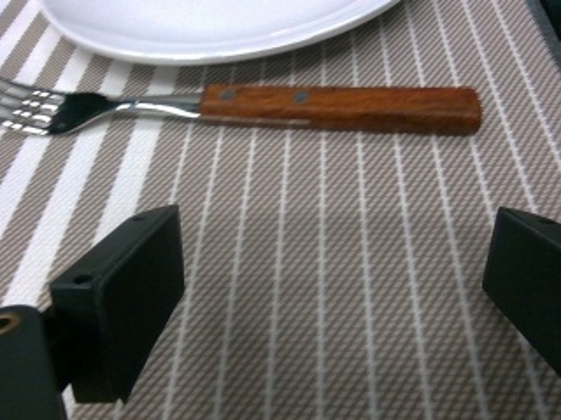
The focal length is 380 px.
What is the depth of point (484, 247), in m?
0.110
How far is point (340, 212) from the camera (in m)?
0.120
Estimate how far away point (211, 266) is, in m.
0.115
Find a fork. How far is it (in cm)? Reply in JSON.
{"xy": [39, 111], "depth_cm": 15.7}
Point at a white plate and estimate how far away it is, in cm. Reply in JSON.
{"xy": [176, 32], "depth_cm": 17.2}
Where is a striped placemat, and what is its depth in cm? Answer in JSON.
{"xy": [339, 324], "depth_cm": 10.2}
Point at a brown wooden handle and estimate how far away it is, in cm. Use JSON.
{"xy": [379, 109], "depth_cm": 13.1}
